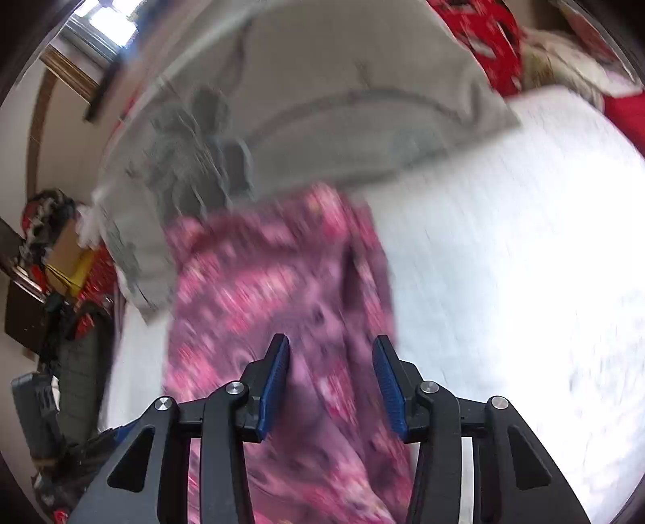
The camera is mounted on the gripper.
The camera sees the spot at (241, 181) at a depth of 21.7 cm.
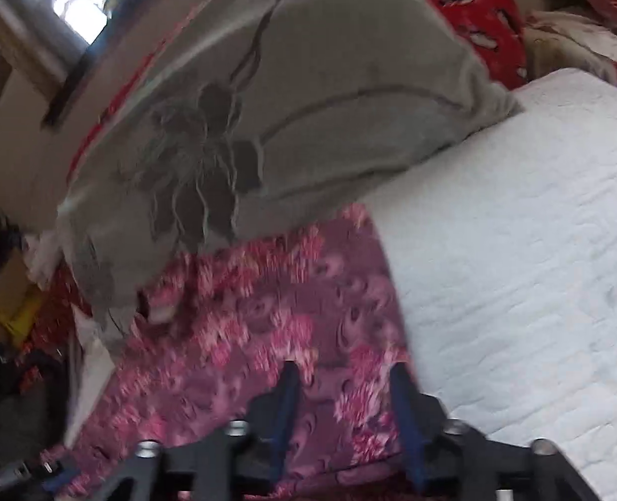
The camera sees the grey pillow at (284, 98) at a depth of 23.6 cm.
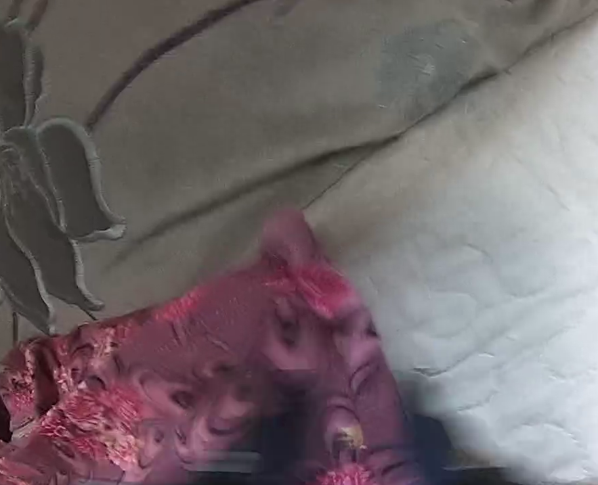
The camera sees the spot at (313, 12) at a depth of 12.5 cm.
